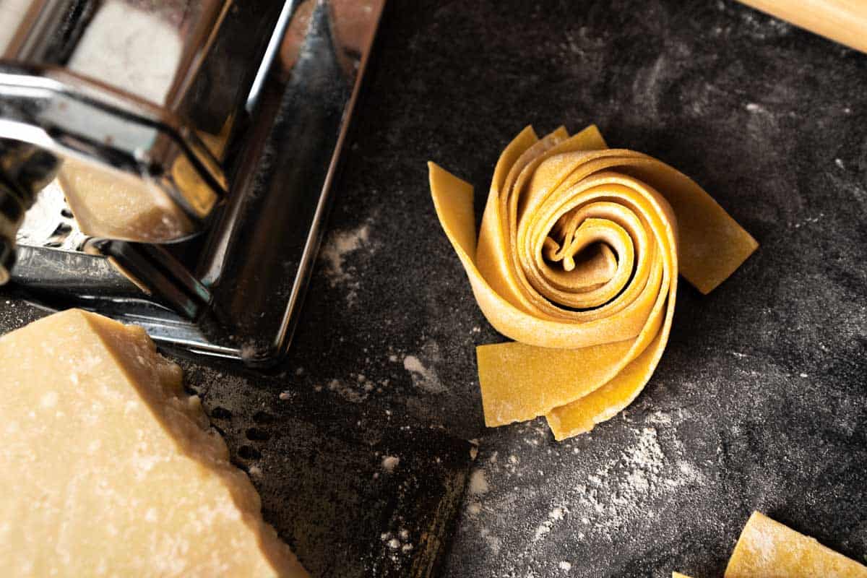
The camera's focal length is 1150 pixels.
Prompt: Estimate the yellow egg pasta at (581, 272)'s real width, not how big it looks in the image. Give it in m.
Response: 0.09 m

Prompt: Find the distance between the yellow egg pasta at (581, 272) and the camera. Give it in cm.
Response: 37 cm

